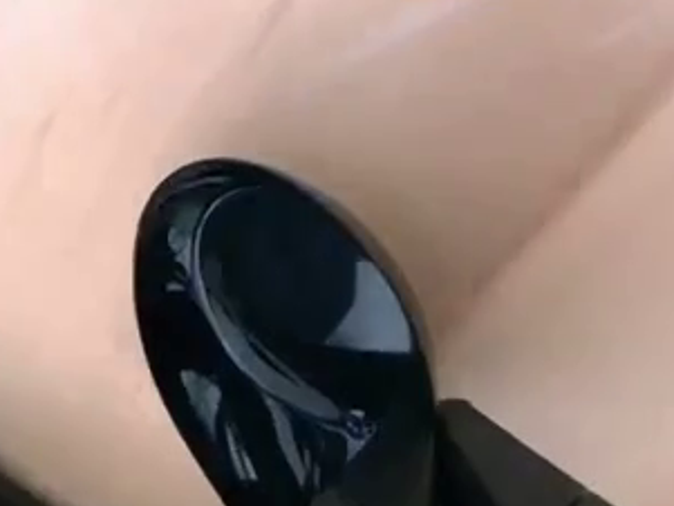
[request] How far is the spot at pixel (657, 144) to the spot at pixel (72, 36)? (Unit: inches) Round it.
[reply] 4 inches.
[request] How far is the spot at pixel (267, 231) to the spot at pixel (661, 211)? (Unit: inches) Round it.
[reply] 2 inches.
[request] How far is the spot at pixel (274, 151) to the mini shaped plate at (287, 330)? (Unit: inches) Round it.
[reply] 1 inch.
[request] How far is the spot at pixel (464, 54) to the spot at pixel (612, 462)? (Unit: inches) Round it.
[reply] 3 inches.
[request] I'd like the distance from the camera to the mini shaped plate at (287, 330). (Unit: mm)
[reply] 110 millimetres.
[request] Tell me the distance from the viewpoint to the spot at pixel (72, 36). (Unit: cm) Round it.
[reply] 12 centimetres.
